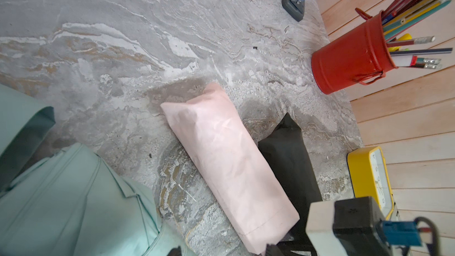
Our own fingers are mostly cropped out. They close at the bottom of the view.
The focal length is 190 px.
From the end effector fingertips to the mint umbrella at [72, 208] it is 9 cm.
